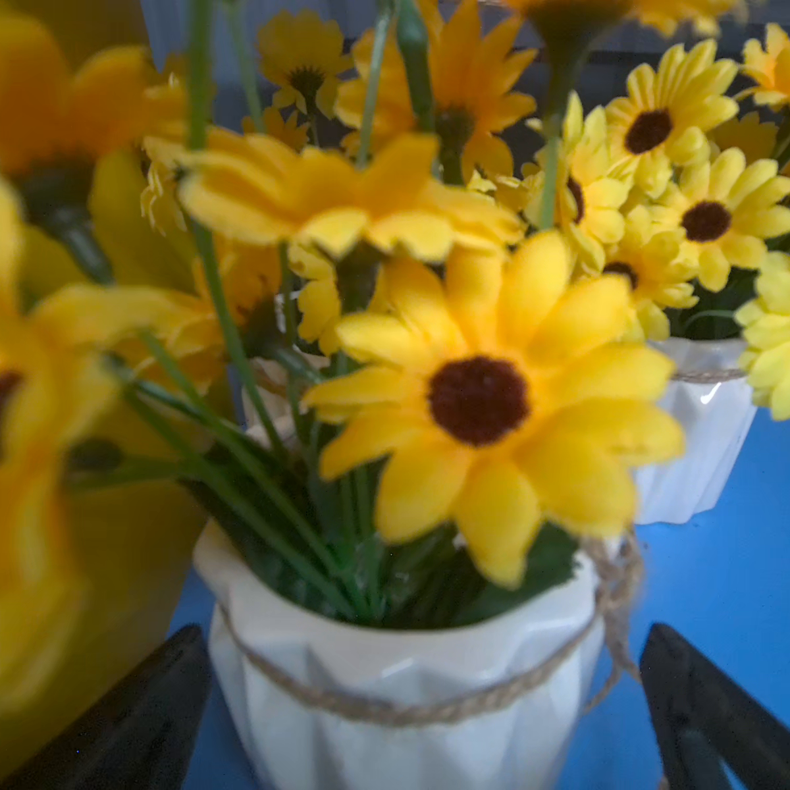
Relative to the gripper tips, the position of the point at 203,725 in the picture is lower.
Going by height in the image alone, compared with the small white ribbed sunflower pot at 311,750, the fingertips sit higher.
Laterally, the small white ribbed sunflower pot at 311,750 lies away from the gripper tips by 2.0 centimetres to the left.
